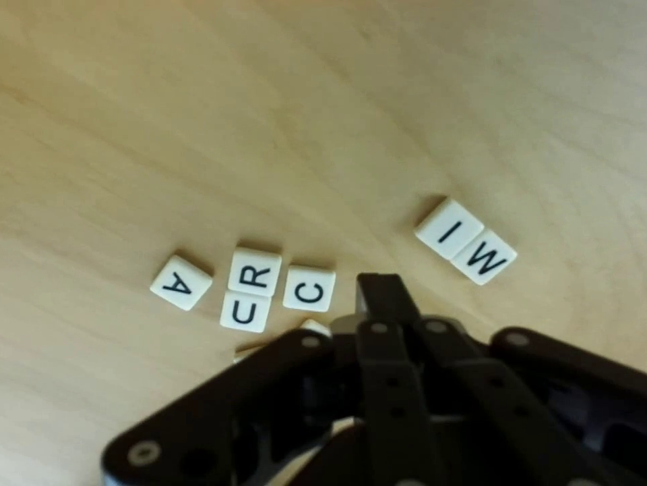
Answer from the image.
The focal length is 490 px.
Prompt: Depth to the surface at (567,109), please. Use inches.
Response: Estimated at 6.7 inches.

Prompt: For this image, is the surface at (162,40) less than 4 inches away from the camera? Write 1 for yes and 0 for no.
Response: 0

Prompt: depth of the surface at (391,146)
Use inches.
Response: About 6.8 inches from the camera.

